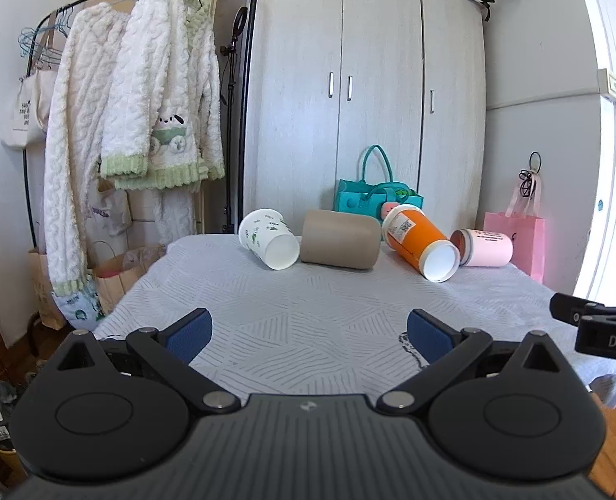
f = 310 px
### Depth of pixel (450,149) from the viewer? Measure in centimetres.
112.5cm.

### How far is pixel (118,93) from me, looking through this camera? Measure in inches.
21.0in.

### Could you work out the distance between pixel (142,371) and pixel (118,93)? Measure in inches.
28.2in.

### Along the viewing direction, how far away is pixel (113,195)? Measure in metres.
1.039m.

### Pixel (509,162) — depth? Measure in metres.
1.015m.

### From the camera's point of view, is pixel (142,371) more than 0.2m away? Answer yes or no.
No.

